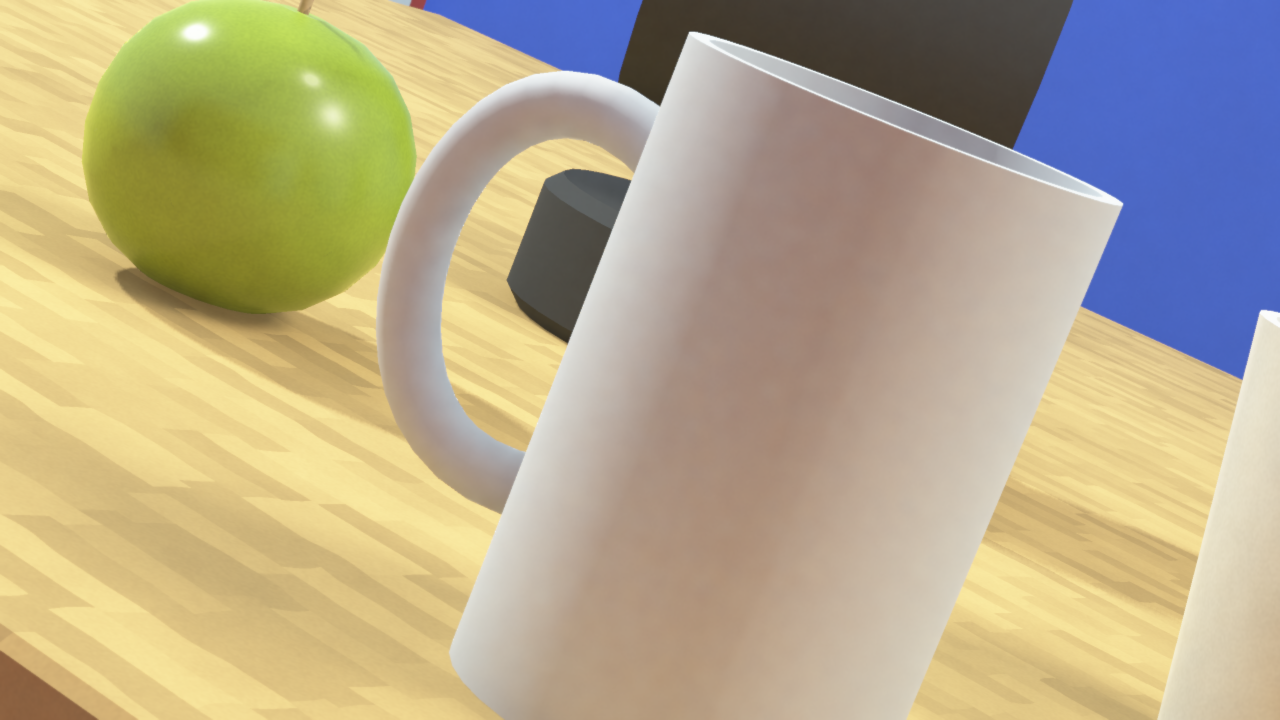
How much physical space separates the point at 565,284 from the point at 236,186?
159 millimetres

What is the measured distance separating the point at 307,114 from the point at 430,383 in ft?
0.44

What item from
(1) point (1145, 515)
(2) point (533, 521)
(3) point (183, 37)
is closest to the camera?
(2) point (533, 521)

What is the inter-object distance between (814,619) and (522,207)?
0.53 meters

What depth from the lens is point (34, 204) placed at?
601 millimetres

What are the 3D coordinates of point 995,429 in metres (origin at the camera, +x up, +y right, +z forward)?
(-0.009, 0.048, 0.378)

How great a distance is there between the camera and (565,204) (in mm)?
690

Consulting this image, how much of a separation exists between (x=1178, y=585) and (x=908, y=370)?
0.34 metres

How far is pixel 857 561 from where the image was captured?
1.219 feet

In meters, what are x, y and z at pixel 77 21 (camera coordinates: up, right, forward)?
(0.112, -0.186, 0.918)

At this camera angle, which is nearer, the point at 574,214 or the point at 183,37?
the point at 183,37

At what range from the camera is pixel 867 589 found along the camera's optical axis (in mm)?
374

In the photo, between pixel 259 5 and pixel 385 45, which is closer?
pixel 259 5

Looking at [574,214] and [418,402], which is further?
[574,214]

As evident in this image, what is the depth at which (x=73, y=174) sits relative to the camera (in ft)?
2.14

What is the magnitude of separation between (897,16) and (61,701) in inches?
14.78

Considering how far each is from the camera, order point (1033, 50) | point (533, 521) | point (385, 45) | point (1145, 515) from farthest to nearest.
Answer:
point (385, 45)
point (1145, 515)
point (1033, 50)
point (533, 521)

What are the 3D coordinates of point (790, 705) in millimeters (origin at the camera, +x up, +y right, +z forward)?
(-47, 20, 375)

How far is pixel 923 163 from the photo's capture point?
14.16 inches

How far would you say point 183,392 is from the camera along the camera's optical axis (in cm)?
49.1

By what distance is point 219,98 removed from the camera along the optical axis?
53.7 centimetres

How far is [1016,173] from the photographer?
362mm

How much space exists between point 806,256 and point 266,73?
0.20 meters
